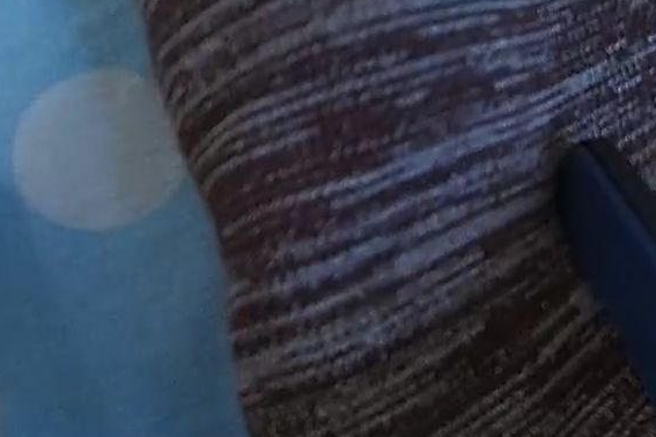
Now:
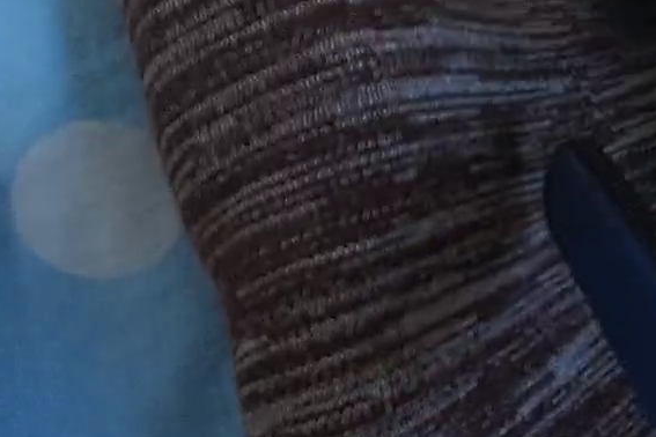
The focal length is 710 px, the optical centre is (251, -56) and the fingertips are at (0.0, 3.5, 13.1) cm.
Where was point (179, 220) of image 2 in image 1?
[181, 157]
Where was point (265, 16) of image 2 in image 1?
out of view
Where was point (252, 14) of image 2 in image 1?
out of view
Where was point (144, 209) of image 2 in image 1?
[147, 152]
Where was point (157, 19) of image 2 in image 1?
out of view
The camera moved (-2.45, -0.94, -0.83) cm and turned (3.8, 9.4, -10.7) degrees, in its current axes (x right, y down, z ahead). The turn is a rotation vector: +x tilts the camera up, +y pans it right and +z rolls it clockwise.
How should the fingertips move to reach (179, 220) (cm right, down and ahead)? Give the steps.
Match in image 1: (181, 157)
Lens distortion: large, but it has little effect on this depth
Without the rotation = (181, 157) rotated by (-3.8, -9.4, 10.7) degrees = (12, 189)
Shift in x = 12 − 179 = -167 px
Pixels from centre = 12 − 251 = -239 px
Depth = (focal length × move right − pixels from centre × move ahead) ÷ shift = (710 × (-2.45) − (-239) × (-0.83)) ÷ (-167) = (-1739.5 − 198.37) ÷ (-167) = -1937.87 ÷ (-167) = 11.6 cm
Right of the camera ≈ -1.2 cm
Down from the camera ≈ 4.8 cm
From the fingertips = (right, down, depth) − fingertips = (-1.2, 4.8, 11.6) − (0.0, 3.5, 13.1) = (-1.2, 1.3, -1.5) cm
Between the fingers? yes
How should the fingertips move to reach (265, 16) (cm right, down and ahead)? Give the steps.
Match in image 1: out of view, so can't triangulate
Depth ≈ 11.2 cm
Right of the camera = (x − centre x) × depth ÷ focal length = (265 − 251) × 11.2 ÷ 710 = 0.2 cm
Down from the camera = (y − centre y) × depth ÷ focal length = (16 − (-56)) × 11.2 ÷ 710 = 1.1 cm
From the fingertips = (right, down, depth) − fingertips = (0.2, 1.1, 11.2) − (0.0, 3.5, 13.1) = (0.2, -2.4, -1.9) cm
Between the fingers? no
